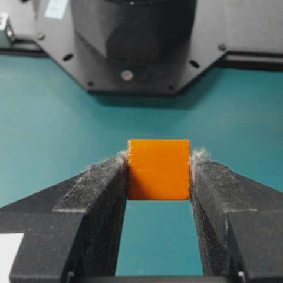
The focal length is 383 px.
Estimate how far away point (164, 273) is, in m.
0.29
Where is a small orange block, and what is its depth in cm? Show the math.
Position in the image: (158, 169)
Opposite edges: (158, 200), (159, 140)
Apparent size = √((159 − 158)² + (200 − 140)²) = 60 px
True size ≈ 2.5 cm
Distance from the camera = focal length × true size ÷ apparent size = 383 × 2.5 ÷ 60 = 16.0 cm
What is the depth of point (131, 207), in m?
0.31
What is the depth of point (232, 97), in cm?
37.4
